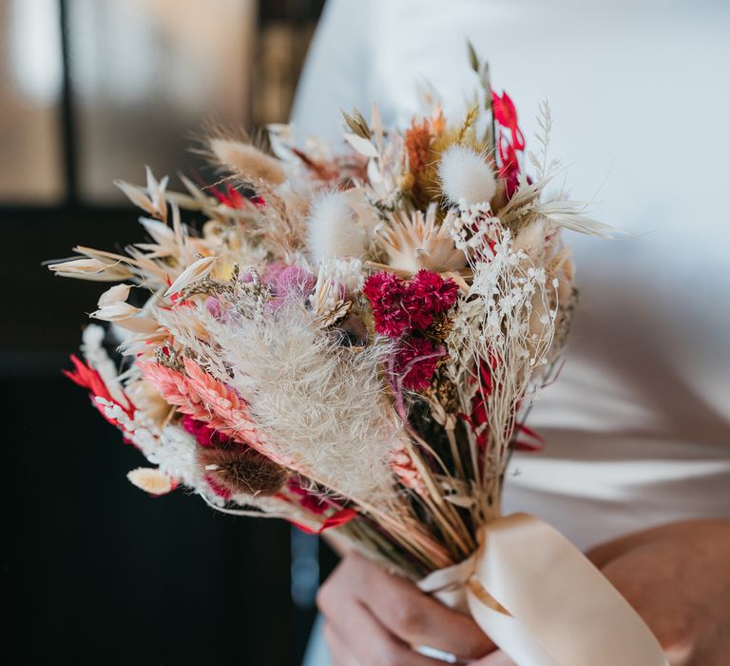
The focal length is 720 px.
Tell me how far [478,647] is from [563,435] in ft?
0.76

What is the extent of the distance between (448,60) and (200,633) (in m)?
1.24

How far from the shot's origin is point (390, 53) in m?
0.77

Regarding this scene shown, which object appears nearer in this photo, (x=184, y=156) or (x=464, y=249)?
(x=464, y=249)

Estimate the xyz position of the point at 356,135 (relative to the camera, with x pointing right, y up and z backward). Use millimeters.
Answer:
(-5, 118, -428)

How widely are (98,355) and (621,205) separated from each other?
427mm

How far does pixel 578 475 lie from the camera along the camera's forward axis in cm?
70

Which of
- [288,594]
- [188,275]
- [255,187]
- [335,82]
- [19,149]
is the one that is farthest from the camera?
[288,594]

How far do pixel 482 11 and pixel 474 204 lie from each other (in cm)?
41

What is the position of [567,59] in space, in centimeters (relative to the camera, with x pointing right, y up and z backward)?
(18, 25, -64)

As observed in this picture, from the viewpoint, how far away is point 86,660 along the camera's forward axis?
4.29 feet

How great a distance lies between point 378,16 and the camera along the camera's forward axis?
790 mm

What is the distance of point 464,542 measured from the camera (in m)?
0.53

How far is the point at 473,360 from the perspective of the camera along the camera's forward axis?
424 millimetres

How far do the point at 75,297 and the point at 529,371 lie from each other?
1130 mm

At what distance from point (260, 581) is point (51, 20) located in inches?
45.8

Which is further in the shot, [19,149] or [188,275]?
[19,149]

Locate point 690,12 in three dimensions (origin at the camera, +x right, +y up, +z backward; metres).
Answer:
(0.27, 0.26, -0.58)

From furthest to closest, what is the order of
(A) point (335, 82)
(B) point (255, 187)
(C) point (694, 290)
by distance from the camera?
(A) point (335, 82)
(C) point (694, 290)
(B) point (255, 187)

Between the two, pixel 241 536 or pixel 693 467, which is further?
pixel 241 536

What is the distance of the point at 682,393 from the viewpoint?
0.60 m

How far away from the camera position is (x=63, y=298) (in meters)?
1.32

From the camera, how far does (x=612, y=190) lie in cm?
60
